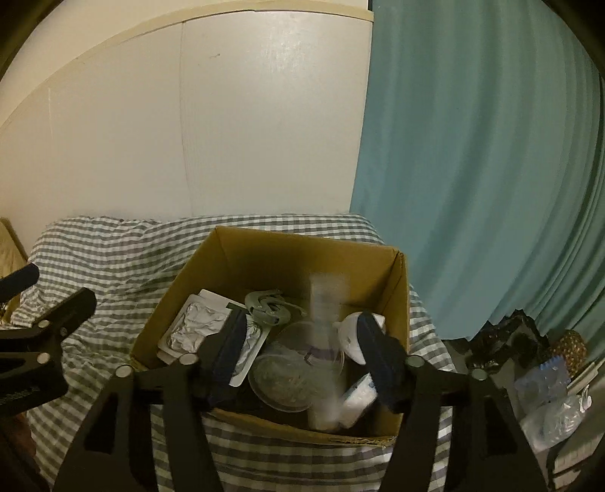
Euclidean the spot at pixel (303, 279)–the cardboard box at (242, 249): 3.4 inches
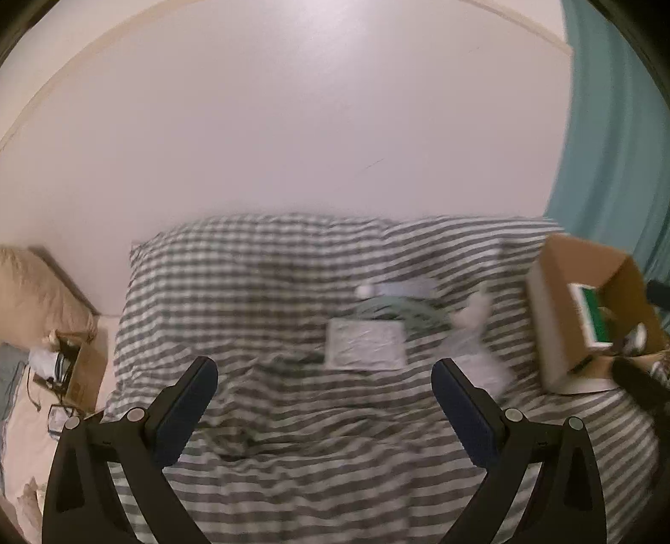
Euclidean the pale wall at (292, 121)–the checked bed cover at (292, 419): 14.1 inches
